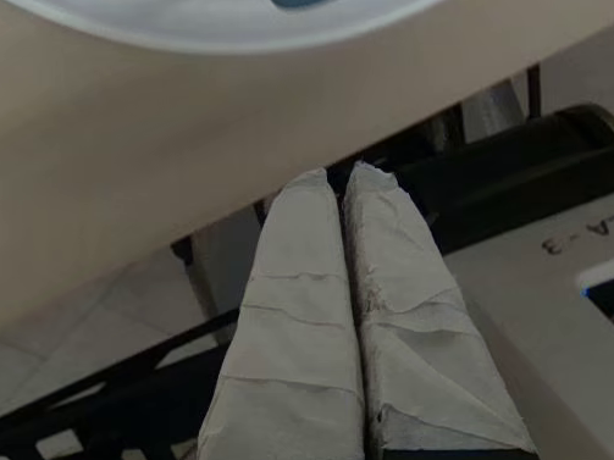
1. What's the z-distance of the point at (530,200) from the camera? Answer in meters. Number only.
0.402
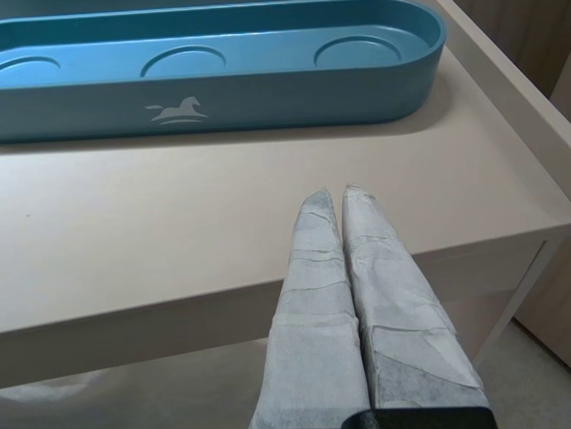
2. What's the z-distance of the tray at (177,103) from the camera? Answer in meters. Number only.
0.300
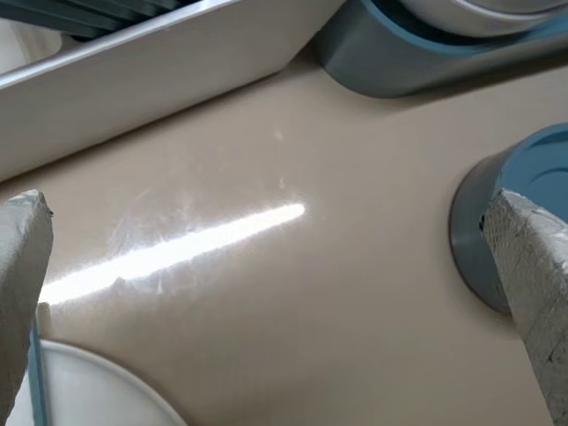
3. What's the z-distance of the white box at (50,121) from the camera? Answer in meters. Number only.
0.239
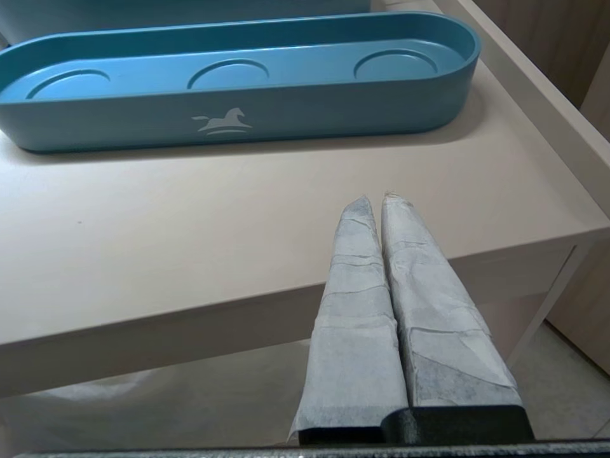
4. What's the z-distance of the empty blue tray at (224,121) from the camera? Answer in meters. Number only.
0.306
